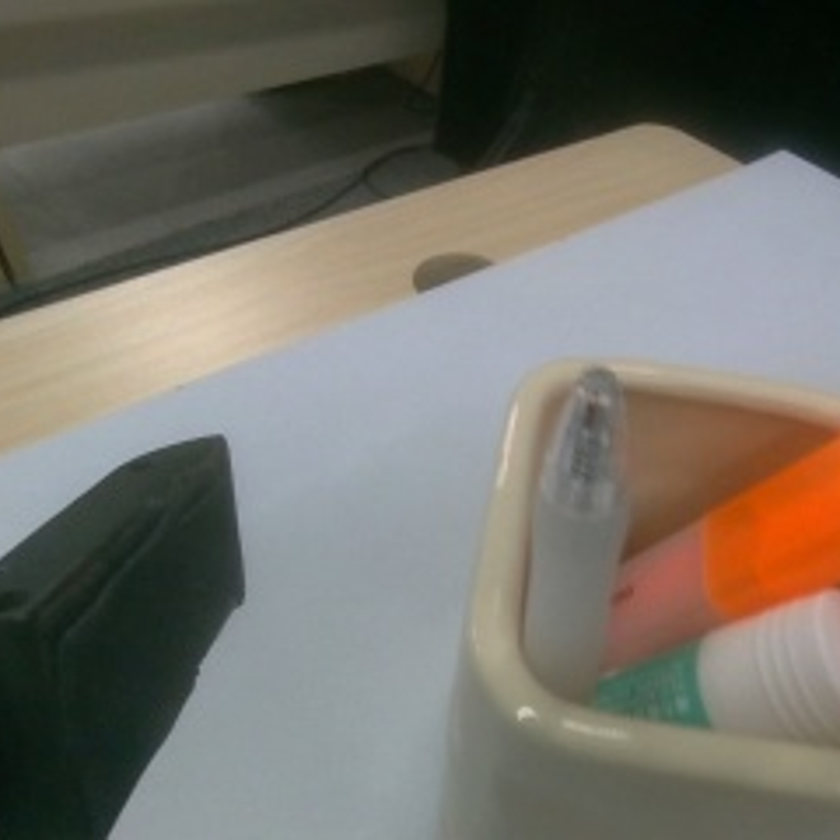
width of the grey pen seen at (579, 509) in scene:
0.010 metres
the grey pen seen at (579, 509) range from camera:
0.083 metres
